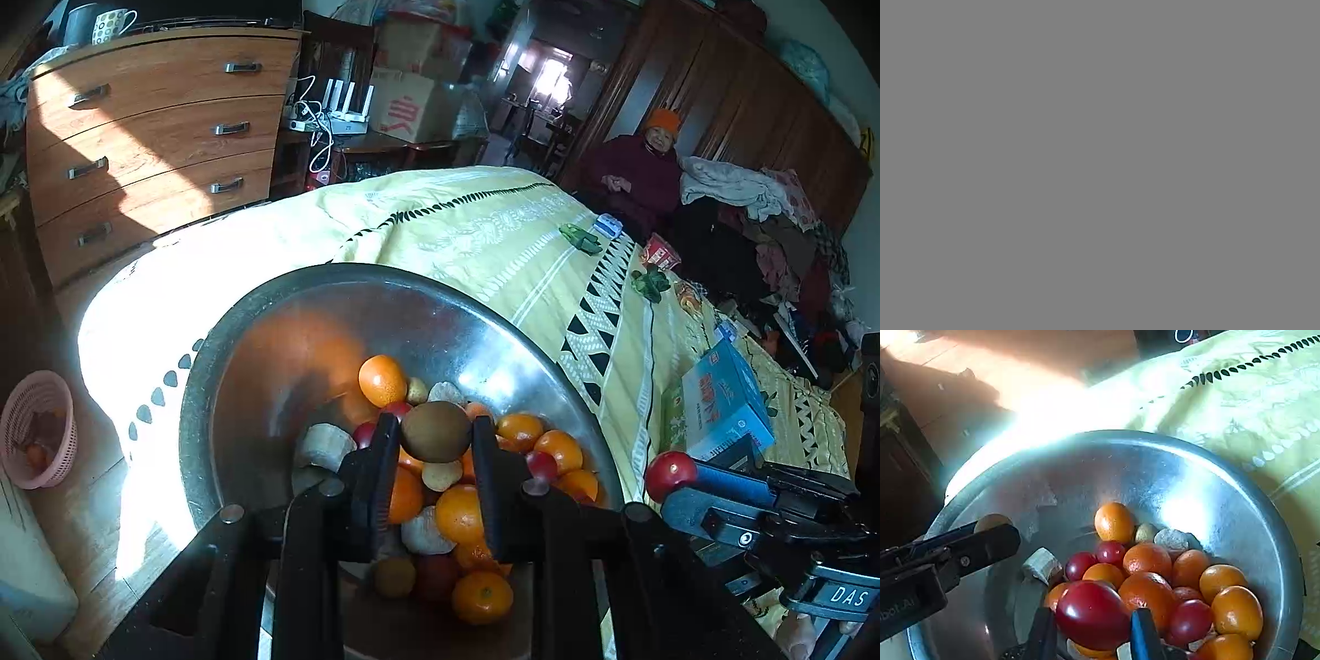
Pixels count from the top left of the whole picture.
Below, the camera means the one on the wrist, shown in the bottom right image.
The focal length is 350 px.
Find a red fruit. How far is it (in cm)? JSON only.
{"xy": [1093, 615], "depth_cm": 11.3}
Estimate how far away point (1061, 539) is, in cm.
33.5
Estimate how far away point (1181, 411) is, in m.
0.42
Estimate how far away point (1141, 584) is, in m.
0.23
